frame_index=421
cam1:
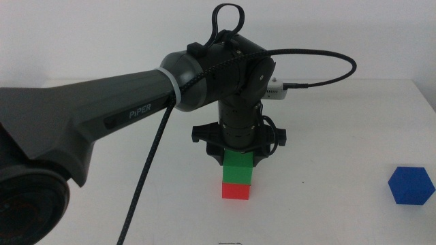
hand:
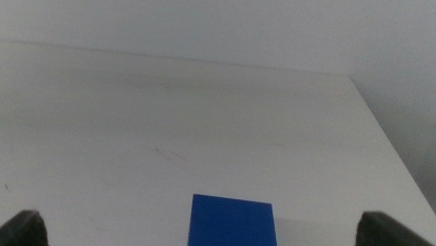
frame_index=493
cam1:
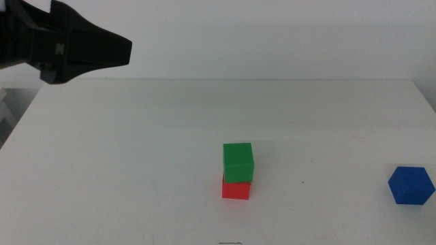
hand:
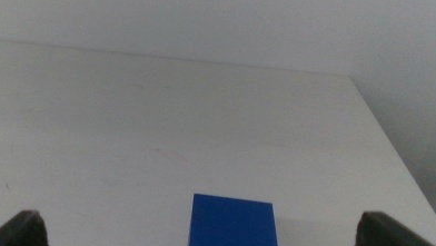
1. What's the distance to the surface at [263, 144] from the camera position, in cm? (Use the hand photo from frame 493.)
Its depth is about 47.8 cm.
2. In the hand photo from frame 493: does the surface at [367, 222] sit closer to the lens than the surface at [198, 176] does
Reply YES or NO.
YES
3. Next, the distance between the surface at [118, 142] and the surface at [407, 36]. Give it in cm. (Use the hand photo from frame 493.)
Best guess: 40.3 cm.
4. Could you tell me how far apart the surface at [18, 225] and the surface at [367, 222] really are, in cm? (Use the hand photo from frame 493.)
roughly 7.5 cm
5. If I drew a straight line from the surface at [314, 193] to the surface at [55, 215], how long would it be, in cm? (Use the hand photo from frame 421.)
About 20.4 cm, straight-line.
